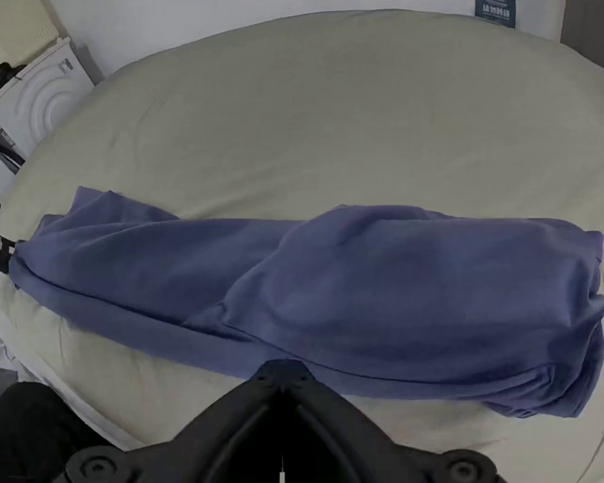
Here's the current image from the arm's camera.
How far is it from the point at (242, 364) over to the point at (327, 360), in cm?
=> Approximately 5.6 cm.
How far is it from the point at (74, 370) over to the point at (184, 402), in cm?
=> Approximately 14.3 cm.
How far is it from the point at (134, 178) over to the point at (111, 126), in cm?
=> Approximately 29.1 cm.
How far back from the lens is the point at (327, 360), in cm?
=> Depth: 15.0 cm.
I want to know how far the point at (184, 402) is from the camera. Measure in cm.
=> Approximately 15.4 cm.
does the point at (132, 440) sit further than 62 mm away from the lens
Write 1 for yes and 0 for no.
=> 1
